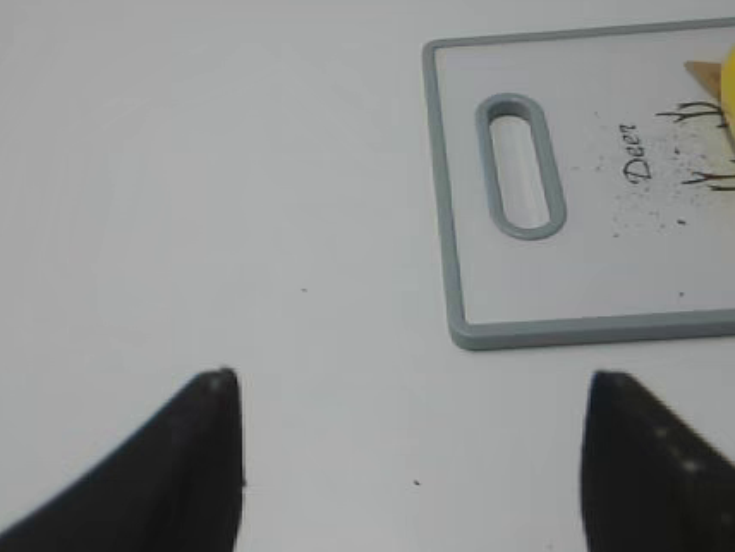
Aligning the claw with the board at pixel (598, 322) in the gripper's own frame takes 9 cm to the right and 12 cm down.
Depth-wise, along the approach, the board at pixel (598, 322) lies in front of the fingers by 26 cm.
